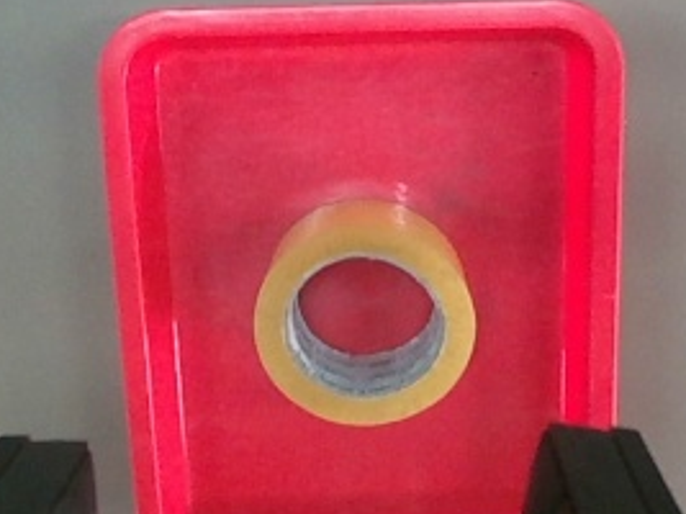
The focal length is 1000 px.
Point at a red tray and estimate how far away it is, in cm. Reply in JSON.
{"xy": [468, 114], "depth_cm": 53.5}
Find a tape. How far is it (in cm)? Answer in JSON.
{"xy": [350, 389], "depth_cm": 52.3}
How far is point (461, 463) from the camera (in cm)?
57.7
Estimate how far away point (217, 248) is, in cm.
54.9
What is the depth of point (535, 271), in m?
0.55
